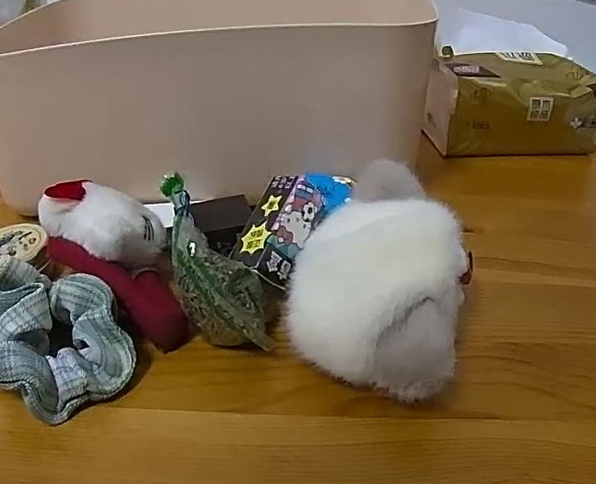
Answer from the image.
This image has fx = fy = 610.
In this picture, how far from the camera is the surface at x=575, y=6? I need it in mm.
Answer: approximately 701mm
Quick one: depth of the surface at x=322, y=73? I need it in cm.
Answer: approximately 31.7cm
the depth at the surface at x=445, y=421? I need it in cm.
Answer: approximately 23.5cm
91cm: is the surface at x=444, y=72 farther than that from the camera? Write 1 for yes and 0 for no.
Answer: 0
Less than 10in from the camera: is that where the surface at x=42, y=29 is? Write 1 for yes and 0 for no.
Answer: 0
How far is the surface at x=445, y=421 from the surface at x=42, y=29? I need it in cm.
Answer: approximately 42.6cm
